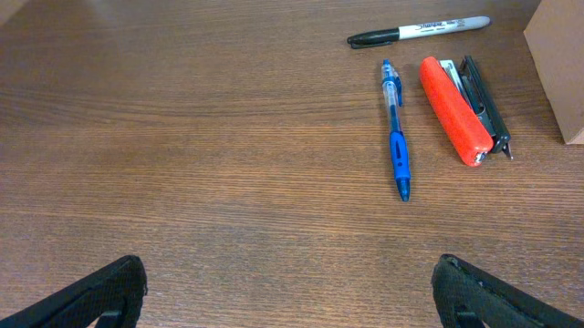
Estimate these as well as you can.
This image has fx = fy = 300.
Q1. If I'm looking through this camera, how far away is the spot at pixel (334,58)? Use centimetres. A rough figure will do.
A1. 30 centimetres

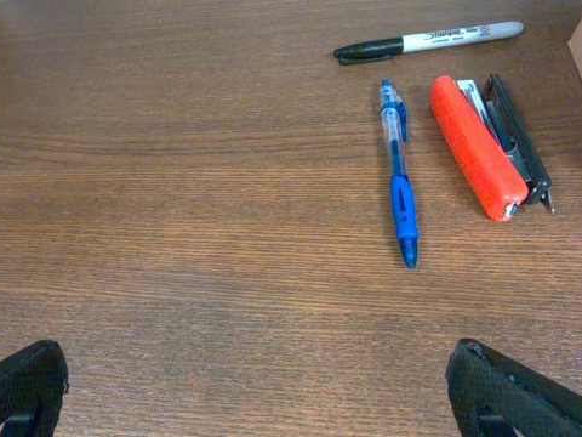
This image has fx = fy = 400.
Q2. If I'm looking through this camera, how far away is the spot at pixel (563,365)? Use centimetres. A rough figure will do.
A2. 18 centimetres

